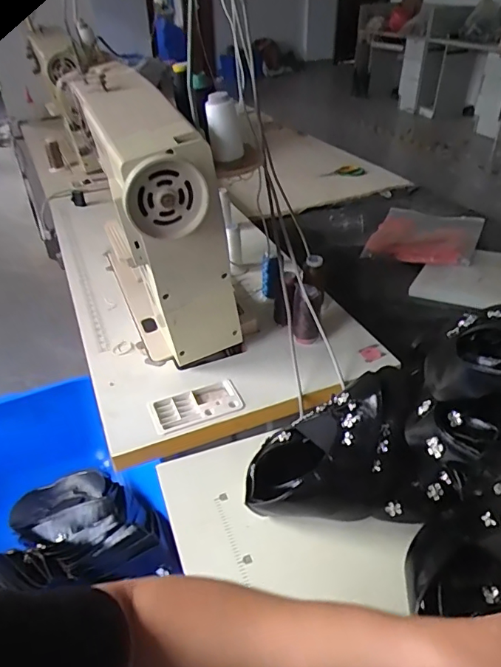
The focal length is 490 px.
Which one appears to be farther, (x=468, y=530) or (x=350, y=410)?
(x=350, y=410)

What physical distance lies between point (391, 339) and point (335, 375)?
0.24m

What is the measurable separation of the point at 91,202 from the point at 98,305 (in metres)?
0.53

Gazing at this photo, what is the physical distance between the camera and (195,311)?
837mm

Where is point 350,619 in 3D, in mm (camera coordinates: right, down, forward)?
(58, 166, 284)

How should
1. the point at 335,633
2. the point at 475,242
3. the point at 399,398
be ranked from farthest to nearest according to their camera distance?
the point at 475,242 > the point at 399,398 > the point at 335,633

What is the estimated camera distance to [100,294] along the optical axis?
113.8cm

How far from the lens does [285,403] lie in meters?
0.83

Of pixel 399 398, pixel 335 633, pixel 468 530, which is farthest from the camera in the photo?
pixel 399 398

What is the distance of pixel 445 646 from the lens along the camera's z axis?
248mm

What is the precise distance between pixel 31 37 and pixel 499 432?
169.0 cm

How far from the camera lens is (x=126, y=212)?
25.34 inches

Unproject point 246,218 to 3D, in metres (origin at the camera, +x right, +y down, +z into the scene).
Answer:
(-0.012, -0.333, 1.420)

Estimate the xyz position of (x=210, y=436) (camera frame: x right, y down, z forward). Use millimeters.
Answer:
(-66, 169, 802)

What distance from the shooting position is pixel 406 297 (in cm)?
120.1

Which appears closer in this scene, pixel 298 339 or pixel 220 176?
pixel 220 176

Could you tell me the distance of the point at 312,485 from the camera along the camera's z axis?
624 mm

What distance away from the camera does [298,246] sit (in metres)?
1.35

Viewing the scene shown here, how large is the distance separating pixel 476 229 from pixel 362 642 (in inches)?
54.57

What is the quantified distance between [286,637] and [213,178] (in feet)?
2.04

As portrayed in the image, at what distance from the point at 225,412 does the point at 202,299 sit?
19.3 centimetres

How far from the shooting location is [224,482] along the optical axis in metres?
0.71

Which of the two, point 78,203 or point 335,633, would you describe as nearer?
point 335,633
